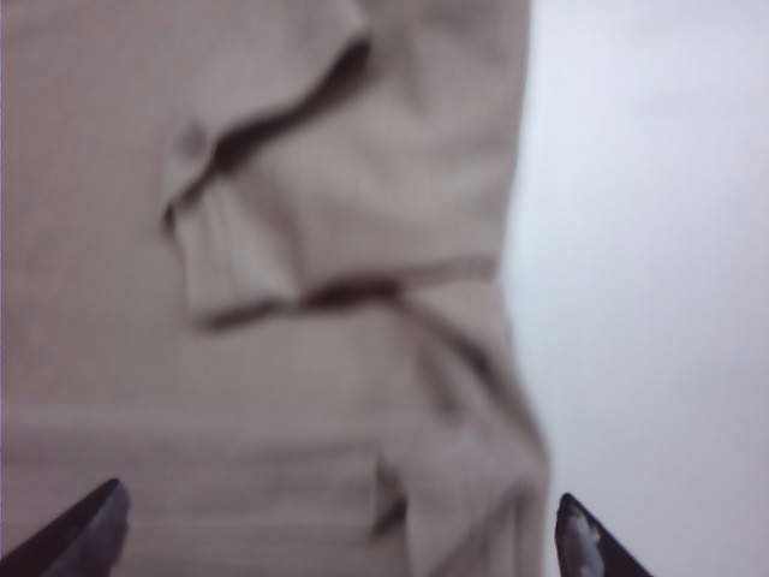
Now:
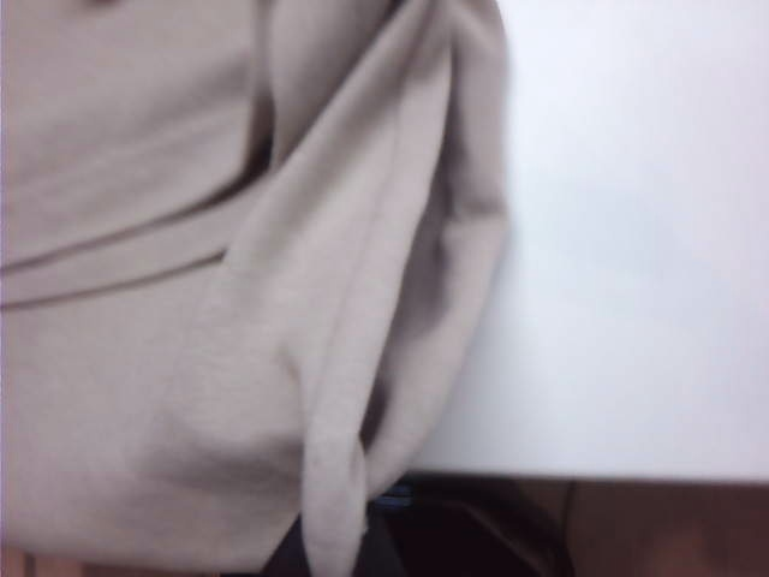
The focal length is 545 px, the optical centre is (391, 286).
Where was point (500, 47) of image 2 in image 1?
[546, 478]
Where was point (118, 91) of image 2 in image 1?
[220, 422]
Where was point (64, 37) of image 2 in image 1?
[165, 345]
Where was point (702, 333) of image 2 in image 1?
out of view
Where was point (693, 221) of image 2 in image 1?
out of view
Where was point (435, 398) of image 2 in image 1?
out of view
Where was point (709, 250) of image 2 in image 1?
out of view
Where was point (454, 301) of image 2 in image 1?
out of view
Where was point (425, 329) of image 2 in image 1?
out of view
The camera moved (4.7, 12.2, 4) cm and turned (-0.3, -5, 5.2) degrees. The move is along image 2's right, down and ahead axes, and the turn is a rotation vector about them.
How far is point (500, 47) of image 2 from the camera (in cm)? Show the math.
In image 1: (546, 478)
Lens distortion: small
Without the rotation = (546, 478) rotated by (0.3, 5, -5.2) degrees = (616, 463)
Parallax in y = 463 - 47 = 416 px
Pixels from centre = 463 - 286 = 177 px
Depth = (focal length * move down - pixels from centre * move ahead) / parallax = (545 * 12.2 - 177 * 4) / 416 = (6649 - 708) / 416 = 5941 / 416 = 14.3 cm
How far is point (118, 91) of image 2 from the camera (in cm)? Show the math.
In image 1: (220, 422)
Lens distortion: small
Without the rotation = (220, 422) rotated by (0.3, 5, -5.2) degrees = (284, 428)
Parallax in y = 428 - 91 = 337 px
Pixels from centre = 428 - 286 = 142 px
Depth = (focal length * move down - pixels from centre * move ahead) / parallax = (545 * 12.2 - 142 * 4) / 337 = (6649 - 568) / 337 = 6081 / 337 = 18.0 cm
